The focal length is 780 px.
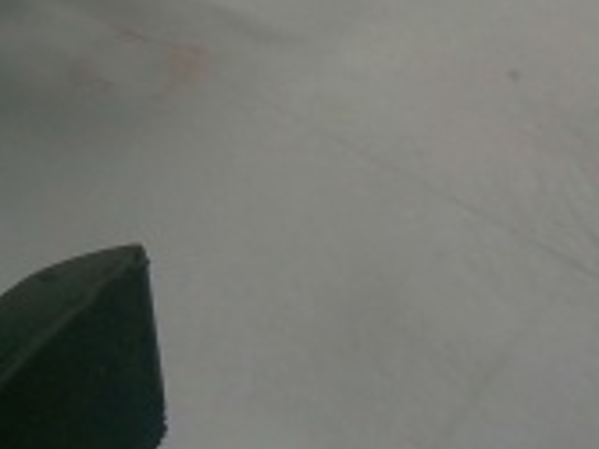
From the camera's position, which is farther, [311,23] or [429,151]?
[311,23]

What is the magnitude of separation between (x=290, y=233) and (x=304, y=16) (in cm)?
9.0

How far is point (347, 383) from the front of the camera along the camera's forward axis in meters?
0.183

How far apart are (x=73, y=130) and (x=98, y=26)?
0.052 meters

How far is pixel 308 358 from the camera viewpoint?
0.627 ft

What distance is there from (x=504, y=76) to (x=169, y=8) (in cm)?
13.3

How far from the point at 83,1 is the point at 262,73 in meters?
0.096

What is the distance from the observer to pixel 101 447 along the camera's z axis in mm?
82

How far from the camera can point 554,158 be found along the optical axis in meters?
0.198

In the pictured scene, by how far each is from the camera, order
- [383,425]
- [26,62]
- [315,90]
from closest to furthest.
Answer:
[383,425] → [315,90] → [26,62]

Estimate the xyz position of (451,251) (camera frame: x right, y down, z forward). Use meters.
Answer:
(0.038, 0.007, 0.193)

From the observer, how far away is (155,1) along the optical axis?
302 mm

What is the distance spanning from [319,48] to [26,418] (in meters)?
0.201

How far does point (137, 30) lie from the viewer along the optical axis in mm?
294

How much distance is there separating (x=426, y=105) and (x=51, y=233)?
115mm

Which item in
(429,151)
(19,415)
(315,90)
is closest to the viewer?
(19,415)

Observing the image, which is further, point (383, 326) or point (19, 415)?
point (383, 326)

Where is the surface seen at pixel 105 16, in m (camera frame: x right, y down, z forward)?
(-0.069, -0.077, 0.305)

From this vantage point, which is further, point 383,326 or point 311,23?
point 311,23

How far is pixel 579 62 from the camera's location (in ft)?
0.703

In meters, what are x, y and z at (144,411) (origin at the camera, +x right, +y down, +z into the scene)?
(-0.016, 0.021, 0.091)

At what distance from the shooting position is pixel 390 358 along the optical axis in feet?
0.599

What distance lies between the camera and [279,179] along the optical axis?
228mm
